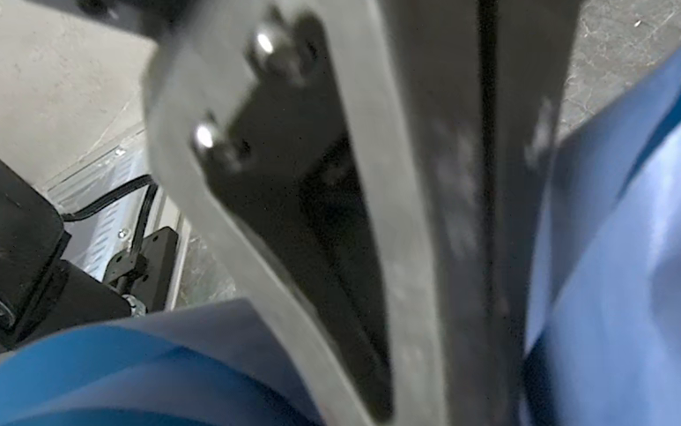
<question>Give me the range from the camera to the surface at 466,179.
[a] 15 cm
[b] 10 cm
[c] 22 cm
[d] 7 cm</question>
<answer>[d] 7 cm</answer>
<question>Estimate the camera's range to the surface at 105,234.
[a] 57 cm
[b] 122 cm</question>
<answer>[a] 57 cm</answer>
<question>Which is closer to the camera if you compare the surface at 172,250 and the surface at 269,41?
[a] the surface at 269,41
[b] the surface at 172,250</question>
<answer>[a] the surface at 269,41</answer>
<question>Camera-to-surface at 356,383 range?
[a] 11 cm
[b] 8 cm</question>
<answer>[b] 8 cm</answer>
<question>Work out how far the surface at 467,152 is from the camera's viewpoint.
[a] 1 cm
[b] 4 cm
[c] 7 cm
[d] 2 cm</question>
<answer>[c] 7 cm</answer>
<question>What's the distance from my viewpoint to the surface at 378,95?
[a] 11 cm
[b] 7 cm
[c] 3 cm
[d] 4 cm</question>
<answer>[b] 7 cm</answer>
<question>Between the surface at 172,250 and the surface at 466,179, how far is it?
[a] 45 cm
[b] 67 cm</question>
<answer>[a] 45 cm</answer>
